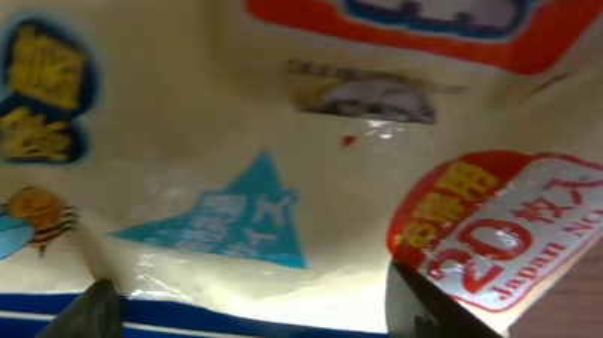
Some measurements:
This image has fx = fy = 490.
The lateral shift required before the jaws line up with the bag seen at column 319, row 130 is 0.014 m right.
